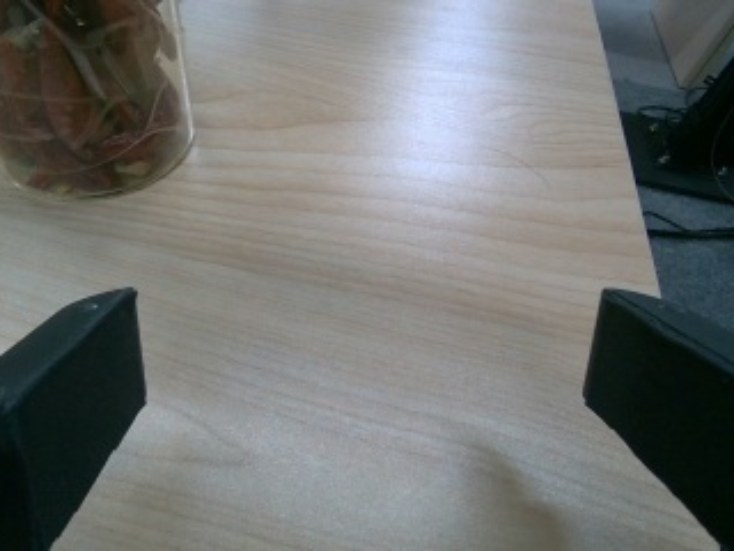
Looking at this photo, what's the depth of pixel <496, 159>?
~0.183 meters
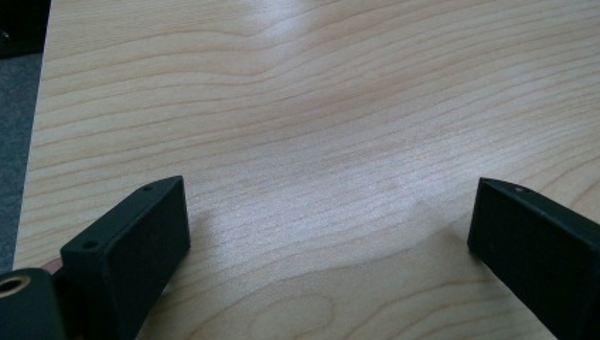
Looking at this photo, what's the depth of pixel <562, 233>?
~0.061 meters
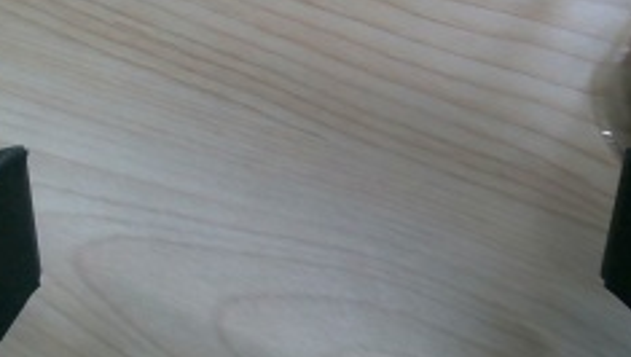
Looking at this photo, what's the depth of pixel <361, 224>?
~0.121 meters
